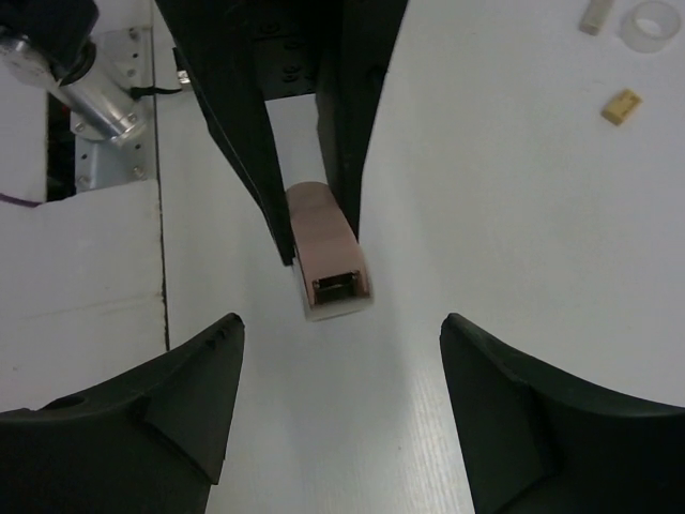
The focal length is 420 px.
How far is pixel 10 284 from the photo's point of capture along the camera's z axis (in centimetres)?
42.9

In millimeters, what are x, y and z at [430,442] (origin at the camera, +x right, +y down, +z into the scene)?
(72, 159, 364)

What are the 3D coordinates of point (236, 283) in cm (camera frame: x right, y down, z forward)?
(-11.0, 2.3, 41.3)

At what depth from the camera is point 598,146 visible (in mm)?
421

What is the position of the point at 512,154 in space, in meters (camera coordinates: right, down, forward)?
(0.167, -0.107, 0.426)

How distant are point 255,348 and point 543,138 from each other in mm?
355

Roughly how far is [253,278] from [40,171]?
278mm

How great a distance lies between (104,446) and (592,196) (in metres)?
0.451

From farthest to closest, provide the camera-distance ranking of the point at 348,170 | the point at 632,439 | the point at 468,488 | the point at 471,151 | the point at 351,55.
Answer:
the point at 471,151, the point at 468,488, the point at 348,170, the point at 351,55, the point at 632,439

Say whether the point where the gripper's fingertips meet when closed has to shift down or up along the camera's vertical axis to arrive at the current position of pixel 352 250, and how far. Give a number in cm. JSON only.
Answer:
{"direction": "up", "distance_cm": 2.7}

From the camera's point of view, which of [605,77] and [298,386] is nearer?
[298,386]

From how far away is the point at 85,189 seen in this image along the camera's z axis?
44.9 cm

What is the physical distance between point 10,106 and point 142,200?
21.6cm

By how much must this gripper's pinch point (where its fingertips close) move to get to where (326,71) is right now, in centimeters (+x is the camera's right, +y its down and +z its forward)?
(-0.6, -9.7, 1.4)

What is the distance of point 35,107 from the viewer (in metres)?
0.482

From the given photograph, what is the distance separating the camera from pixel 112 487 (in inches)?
2.58

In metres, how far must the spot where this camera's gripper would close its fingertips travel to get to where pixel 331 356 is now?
0.249

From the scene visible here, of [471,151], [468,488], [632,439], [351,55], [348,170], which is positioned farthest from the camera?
[471,151]

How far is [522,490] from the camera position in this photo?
8.2cm

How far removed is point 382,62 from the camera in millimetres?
144

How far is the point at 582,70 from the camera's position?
0.444m

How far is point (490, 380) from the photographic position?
98mm

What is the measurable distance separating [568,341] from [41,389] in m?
0.496

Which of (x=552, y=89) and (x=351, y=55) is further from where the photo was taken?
(x=552, y=89)

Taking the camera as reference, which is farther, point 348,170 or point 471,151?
point 471,151

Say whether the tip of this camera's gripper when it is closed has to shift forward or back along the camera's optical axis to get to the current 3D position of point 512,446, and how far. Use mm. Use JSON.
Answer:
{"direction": "back", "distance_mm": 62}

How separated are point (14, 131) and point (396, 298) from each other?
1.545ft
